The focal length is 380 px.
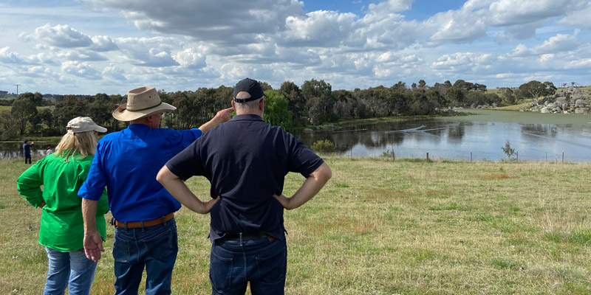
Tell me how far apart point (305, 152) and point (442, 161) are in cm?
2928

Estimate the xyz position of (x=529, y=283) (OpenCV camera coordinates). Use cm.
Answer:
(313, 183, 513)

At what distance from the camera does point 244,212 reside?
9.08 ft

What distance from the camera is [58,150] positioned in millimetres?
3723

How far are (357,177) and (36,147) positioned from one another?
54219 millimetres

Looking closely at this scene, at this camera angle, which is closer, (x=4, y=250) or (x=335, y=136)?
(x=4, y=250)

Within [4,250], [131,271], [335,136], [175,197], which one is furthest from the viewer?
[335,136]

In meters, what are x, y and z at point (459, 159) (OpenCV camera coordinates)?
(13.64, 1.02, 31.89)

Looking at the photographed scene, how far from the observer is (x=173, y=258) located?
11.5 feet

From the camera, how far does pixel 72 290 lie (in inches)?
142

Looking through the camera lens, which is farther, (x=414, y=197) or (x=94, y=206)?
(x=414, y=197)

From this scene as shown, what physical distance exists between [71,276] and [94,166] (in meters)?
1.15

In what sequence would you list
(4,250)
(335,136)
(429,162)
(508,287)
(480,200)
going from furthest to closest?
(335,136)
(429,162)
(480,200)
(4,250)
(508,287)

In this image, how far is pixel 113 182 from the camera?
3.40 m

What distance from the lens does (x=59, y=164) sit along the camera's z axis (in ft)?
12.0

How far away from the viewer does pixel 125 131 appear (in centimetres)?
346

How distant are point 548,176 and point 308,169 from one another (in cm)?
2216

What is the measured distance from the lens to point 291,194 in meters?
15.4

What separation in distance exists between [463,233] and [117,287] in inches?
291

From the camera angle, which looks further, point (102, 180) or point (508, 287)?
point (508, 287)

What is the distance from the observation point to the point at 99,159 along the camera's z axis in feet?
11.1

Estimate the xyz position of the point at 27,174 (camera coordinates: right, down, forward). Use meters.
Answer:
(-2.67, 0.27, 3.82)

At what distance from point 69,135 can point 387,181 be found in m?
17.1
